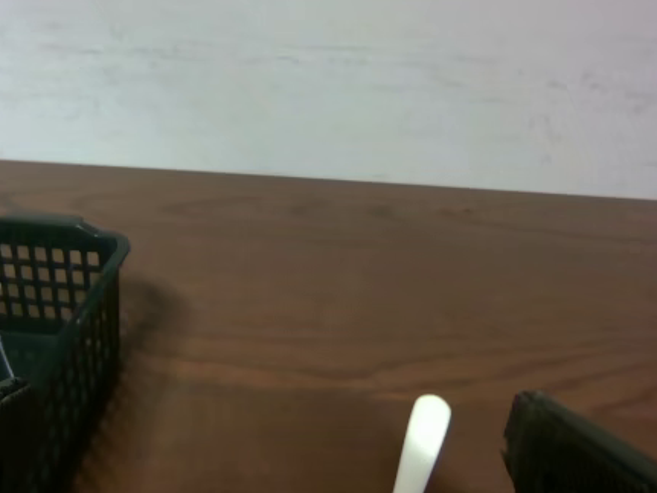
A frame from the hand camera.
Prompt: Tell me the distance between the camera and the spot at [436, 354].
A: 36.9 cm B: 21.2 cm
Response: A

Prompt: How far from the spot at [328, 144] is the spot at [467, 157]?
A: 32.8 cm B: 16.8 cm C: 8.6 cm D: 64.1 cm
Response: B

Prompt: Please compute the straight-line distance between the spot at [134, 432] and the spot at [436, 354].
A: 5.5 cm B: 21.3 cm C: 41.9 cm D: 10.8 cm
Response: B

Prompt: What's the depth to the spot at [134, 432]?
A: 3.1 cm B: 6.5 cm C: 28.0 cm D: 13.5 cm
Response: C

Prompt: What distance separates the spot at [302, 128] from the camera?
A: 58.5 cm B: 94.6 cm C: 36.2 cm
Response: A

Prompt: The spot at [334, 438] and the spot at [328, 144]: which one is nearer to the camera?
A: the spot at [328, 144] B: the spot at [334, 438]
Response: B

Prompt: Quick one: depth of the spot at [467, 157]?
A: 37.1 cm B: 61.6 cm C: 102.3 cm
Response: B

